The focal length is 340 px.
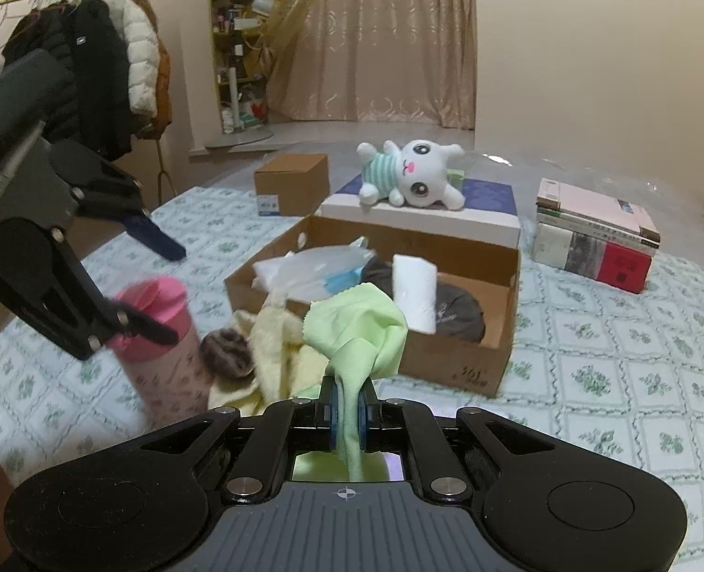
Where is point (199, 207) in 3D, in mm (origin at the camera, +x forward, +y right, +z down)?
(810, -385, -203)

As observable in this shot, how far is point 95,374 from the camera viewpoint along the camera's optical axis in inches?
13.85

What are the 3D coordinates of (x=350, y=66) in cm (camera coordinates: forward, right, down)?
(188.4, -0.3, -138.5)

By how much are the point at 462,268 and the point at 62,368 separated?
607 millimetres

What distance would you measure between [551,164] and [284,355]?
1278 millimetres

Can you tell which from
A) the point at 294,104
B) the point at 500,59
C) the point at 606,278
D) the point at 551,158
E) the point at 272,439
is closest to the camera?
the point at 272,439

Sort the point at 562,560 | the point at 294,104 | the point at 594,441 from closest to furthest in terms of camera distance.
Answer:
1. the point at 562,560
2. the point at 594,441
3. the point at 294,104

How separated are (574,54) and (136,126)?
167.7cm

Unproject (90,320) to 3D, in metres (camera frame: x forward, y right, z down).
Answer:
(0.144, -0.136, 0.016)

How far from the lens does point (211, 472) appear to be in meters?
0.061

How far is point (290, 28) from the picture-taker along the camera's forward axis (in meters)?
1.430

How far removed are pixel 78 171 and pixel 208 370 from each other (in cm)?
21.4

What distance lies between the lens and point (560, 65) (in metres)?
0.960

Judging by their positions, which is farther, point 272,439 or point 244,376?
point 244,376

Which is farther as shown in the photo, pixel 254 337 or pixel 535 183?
pixel 535 183

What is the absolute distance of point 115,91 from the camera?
850mm

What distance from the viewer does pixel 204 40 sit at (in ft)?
4.886

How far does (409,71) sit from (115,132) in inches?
65.30

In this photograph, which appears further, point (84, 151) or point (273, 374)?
point (273, 374)

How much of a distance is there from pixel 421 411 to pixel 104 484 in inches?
3.06

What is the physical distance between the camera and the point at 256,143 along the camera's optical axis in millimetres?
1601

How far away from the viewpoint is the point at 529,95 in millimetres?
1079

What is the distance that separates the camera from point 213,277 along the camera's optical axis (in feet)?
1.754
